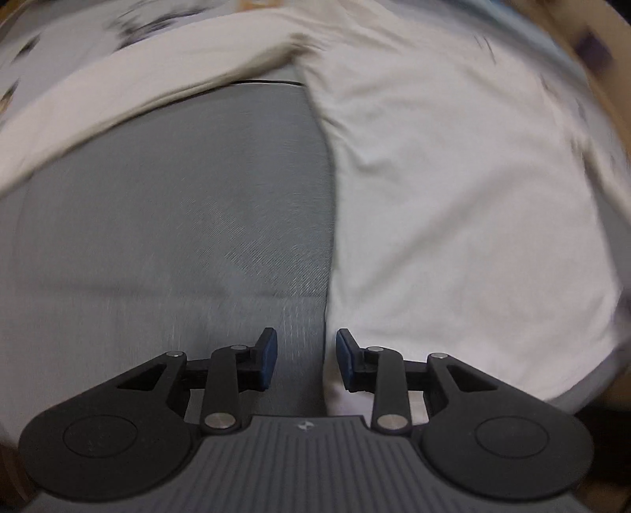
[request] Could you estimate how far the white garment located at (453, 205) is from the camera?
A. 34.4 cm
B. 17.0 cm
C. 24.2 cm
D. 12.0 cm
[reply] B. 17.0 cm
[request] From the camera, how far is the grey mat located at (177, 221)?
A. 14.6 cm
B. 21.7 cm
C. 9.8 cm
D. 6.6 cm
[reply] A. 14.6 cm
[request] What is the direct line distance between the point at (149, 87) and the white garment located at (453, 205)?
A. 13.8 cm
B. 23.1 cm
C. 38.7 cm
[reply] B. 23.1 cm
